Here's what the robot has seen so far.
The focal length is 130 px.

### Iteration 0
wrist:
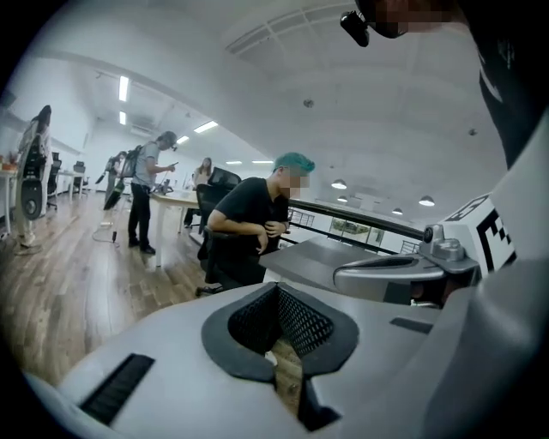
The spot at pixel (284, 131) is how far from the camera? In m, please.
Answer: Roughly 3.11 m

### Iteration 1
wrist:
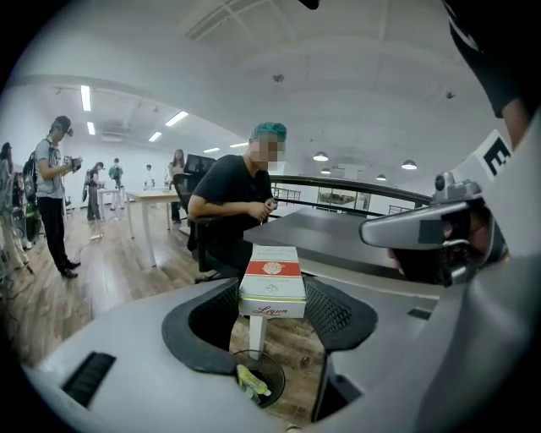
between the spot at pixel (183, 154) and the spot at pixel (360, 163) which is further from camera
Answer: The spot at pixel (360, 163)
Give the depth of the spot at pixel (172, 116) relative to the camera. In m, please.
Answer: Roughly 2.67 m
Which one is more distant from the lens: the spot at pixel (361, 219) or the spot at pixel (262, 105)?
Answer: The spot at pixel (262, 105)
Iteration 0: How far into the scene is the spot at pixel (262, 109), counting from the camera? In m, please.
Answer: Roughly 2.32 m
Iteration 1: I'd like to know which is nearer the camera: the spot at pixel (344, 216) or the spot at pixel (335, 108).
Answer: The spot at pixel (344, 216)
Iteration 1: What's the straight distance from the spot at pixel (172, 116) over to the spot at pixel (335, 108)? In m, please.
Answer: Roughly 4.82 m
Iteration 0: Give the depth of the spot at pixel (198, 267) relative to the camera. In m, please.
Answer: Roughly 1.34 m
